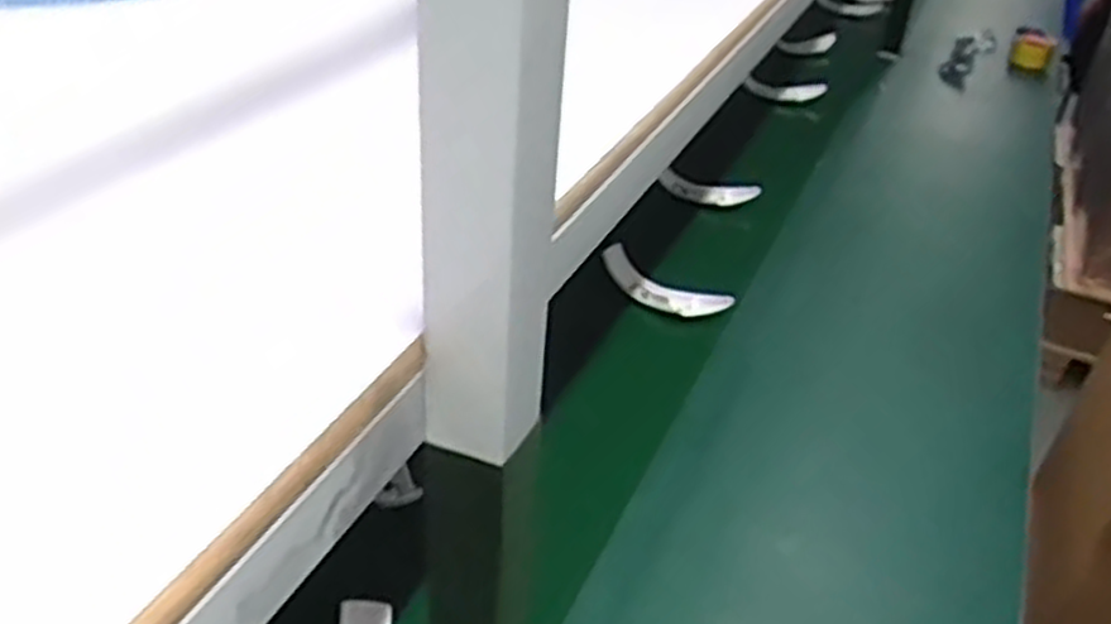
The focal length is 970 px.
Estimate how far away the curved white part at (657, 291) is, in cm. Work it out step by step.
Edge pixels: (601, 253), (725, 311)
Real size ≈ 18.4 cm
Size in pixels = √((725 - 601)² + (311 - 253)²) = 137 px
Depth = focal length · real size / size in pixels = 970 · 18.4 / 137 = 130.3 cm
